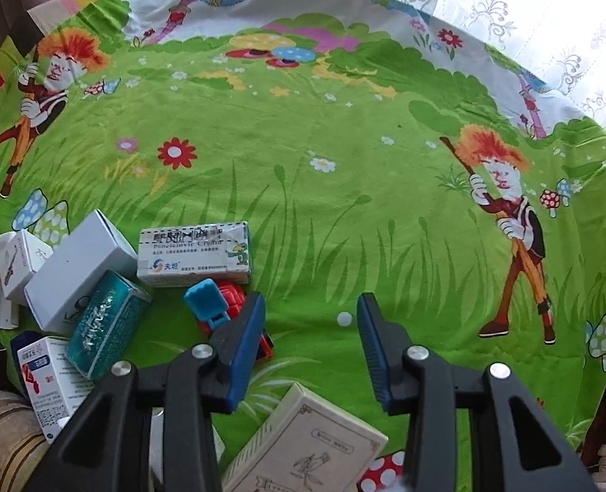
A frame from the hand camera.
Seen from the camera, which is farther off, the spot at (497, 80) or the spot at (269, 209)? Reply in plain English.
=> The spot at (497, 80) is the farther one.
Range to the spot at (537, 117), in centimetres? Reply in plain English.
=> Estimated at 29.4 cm.
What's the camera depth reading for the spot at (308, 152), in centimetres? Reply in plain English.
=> About 23.1 cm from the camera.
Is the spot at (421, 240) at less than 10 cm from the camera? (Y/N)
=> N
